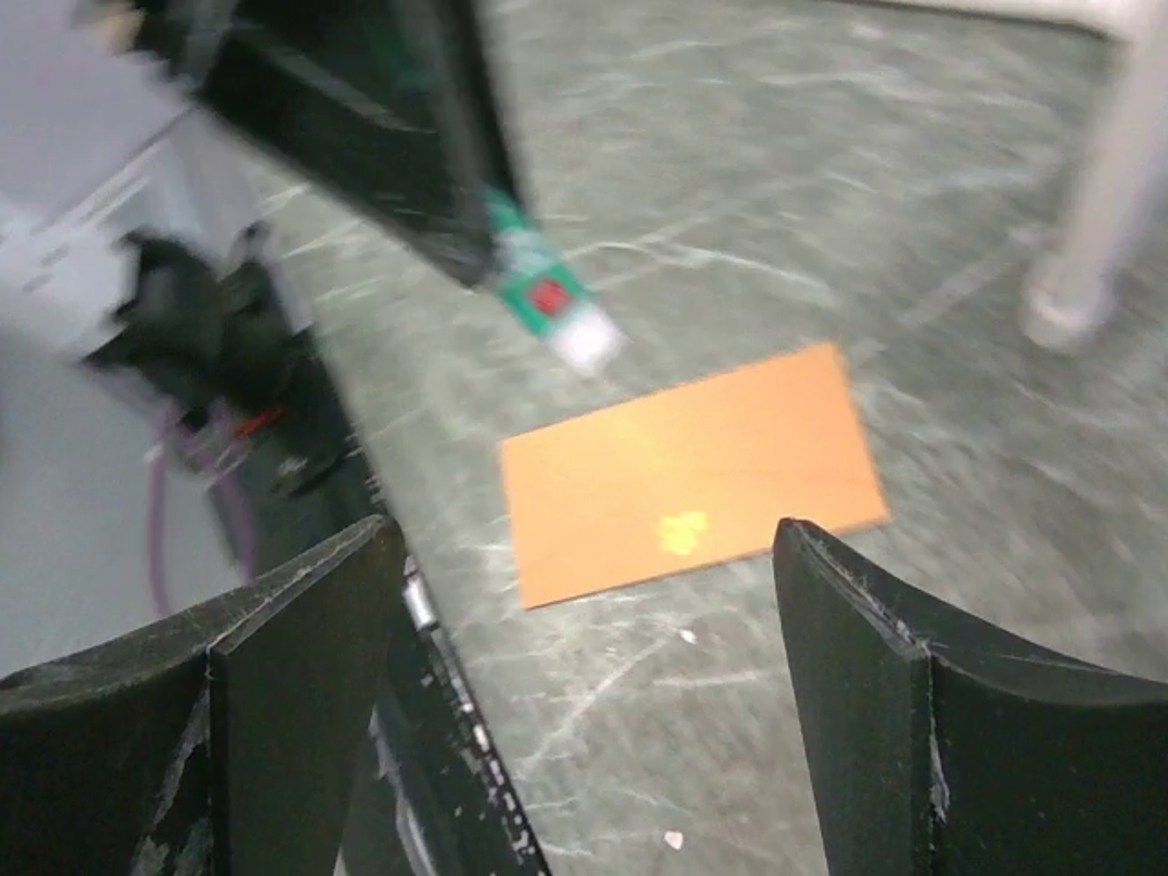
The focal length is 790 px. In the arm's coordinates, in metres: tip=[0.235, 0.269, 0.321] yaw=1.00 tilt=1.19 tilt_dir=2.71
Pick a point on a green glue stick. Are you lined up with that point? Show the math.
Green glue stick: at (544, 292)
Going straight down, the gripper lands at: (802, 626)
Gap right in the picture ≈ -0.026 m
Gap up in the picture ≈ 0.070 m
Picture right, in the arm's axes = (cos(yaw), sin(yaw)) = (cos(1.00), sin(1.00)) = (0.540, 0.841)
Picture up, in the arm's axes = (-sin(yaw), cos(yaw)) = (-0.841, 0.540)
Move = gap right × picture right + gap up × picture up = -0.026 × (0.540, 0.841) + 0.070 × (-0.841, 0.540) = (-0.073, 0.016) m
Goal = tip + move = (0.235, 0.269) + (-0.073, 0.016) = (0.162, 0.285) m
Distance to move = √((-0.073)² + 0.016²) = 0.075 m
Lined up (within 0.02 m)? 0.075 ≥ 0.02, so no
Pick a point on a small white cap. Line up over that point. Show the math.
Small white cap: at (586, 338)
Going straight down, the gripper lands at: (802, 626)
Gap right in the picture ≈ -0.018 m
Gap up in the picture ≈ 0.060 m
Picture right, in the arm's axes = (cos(yaw), sin(yaw)) = (cos(1.00), sin(1.00)) = (0.540, 0.841)
Picture up, in the arm's axes = (-sin(yaw), cos(yaw)) = (-0.841, 0.540)
Move = gap right × picture right + gap up × picture up = -0.018 × (0.540, 0.841) + 0.060 × (-0.841, 0.540) = (-0.060, 0.017) m
Goal = tip + move = (0.235, 0.269) + (-0.060, 0.017) = (0.175, 0.286) m
Distance to move = √((-0.060)² + 0.017²) = 0.062 m
Lined up already (within 0.02 m)? 0.062 ≥ 0.02, so no
